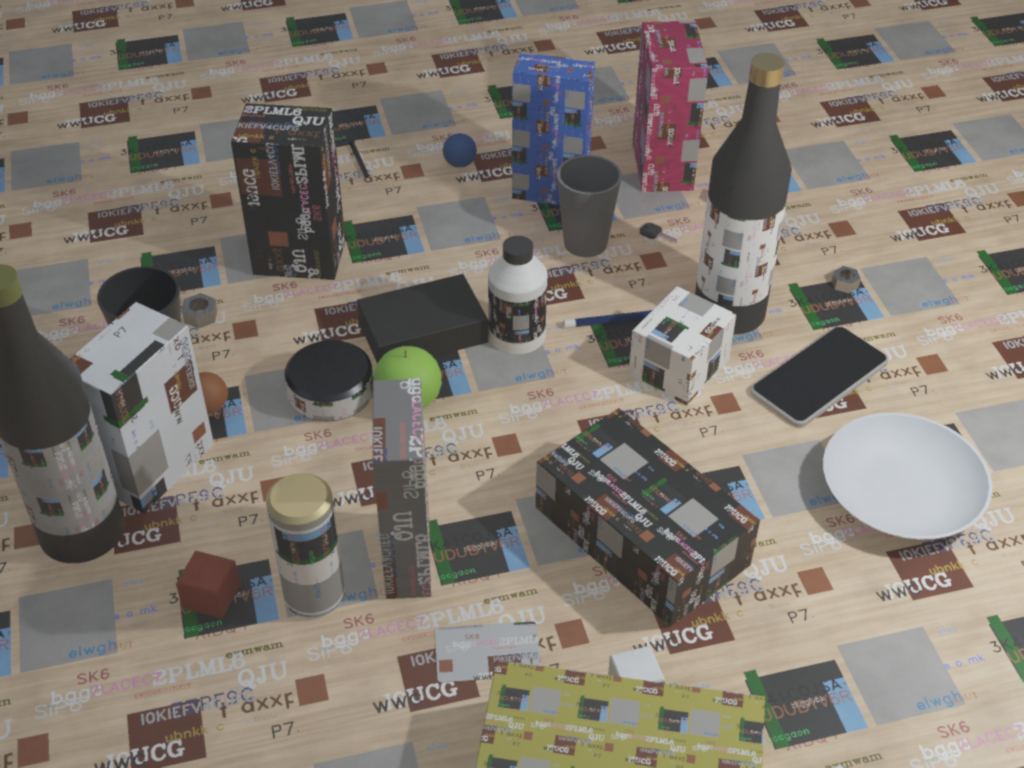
What's the range from the camera to the box near (x=681, y=345), in meters? Tell me briefly.
Answer:
Looks like 1.35 meters.
Of the two, pixel (x=785, y=9) and the ball near (x=459, y=150), which one is farther back? Tell me briefly.
Answer:
Pixel (x=785, y=9), I'd say.
Camera distance of pixel (x=989, y=328), in meters? Tell me briefly.
Answer:
Around 1.46 meters.
Figure out whether pixel (x=994, y=151) or pixel (x=889, y=472) is nearer the camera. Tell me briefly.
Answer:
Pretty sure it's pixel (x=889, y=472).
Work out how much farther pixel (x=693, y=220) lies from the camera than pixel (x=487, y=678) does. In meters, please. Tell me briefly.
Answer:
About 0.42 meters further away.
